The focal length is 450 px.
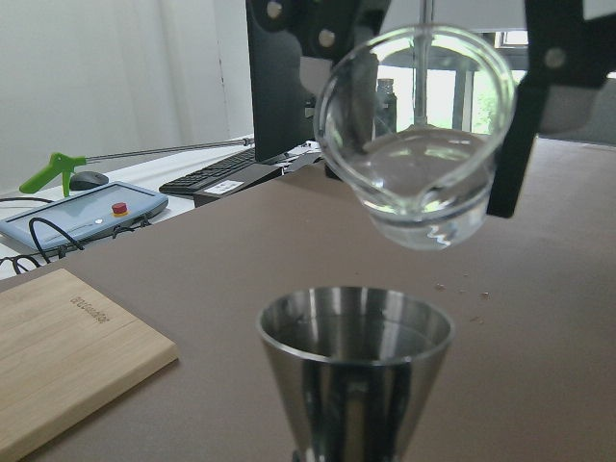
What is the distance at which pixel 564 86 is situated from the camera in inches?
4.23

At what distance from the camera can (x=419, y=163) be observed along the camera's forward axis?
0.397 feet

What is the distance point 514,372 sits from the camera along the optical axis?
381 millimetres

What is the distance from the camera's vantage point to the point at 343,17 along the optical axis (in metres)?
0.127

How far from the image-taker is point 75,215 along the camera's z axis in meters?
0.958

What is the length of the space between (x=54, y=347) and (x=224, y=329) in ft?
0.509

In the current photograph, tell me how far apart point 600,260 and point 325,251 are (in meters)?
0.336

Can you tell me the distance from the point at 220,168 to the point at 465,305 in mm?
852

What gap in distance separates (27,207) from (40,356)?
2.632 feet

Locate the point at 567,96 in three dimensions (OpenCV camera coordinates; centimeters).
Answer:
(6.3, -3.3, 10.8)

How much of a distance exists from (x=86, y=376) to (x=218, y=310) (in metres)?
0.146

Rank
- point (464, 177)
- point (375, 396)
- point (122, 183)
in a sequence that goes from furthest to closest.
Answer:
point (122, 183), point (464, 177), point (375, 396)

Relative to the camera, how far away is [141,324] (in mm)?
438

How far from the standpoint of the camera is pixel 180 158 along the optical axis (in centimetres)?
143.7

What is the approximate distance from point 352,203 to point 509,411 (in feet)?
1.489

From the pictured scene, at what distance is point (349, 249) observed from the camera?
0.598m

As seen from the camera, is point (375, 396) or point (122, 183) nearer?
point (375, 396)

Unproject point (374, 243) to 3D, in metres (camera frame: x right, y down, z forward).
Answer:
(0.090, 0.014, 0.610)

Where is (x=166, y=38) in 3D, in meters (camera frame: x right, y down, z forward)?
(-0.744, -1.028, 2.350)

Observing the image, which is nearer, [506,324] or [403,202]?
[403,202]

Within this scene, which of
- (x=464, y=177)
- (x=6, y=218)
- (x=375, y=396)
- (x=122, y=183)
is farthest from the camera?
(x=122, y=183)

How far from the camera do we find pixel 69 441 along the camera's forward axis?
33.5 cm

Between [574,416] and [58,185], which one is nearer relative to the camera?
[574,416]
